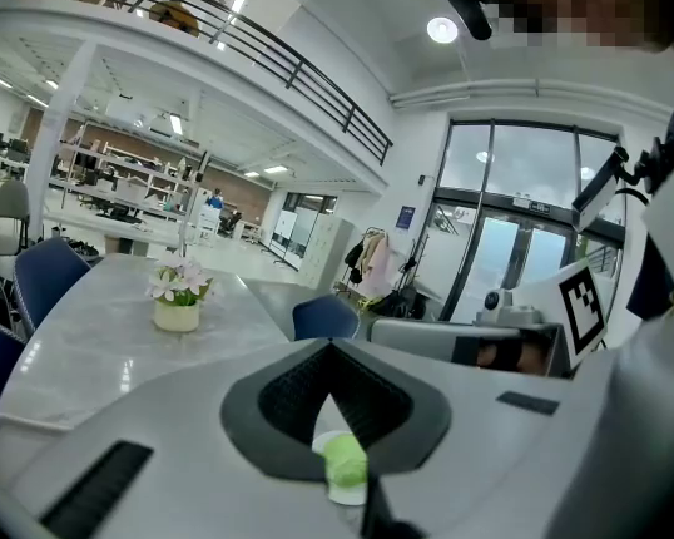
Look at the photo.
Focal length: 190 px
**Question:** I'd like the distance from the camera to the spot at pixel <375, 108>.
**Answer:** The depth is 3.157 metres.

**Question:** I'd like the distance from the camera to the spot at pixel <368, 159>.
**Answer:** The depth is 3.382 metres.

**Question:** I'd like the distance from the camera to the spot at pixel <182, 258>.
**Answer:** The depth is 0.408 metres.

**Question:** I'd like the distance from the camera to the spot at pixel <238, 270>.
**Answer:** The depth is 3.477 metres.

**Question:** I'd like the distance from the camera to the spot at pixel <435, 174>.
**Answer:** The depth is 3.181 metres.

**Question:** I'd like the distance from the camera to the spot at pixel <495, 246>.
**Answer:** The depth is 2.708 metres.

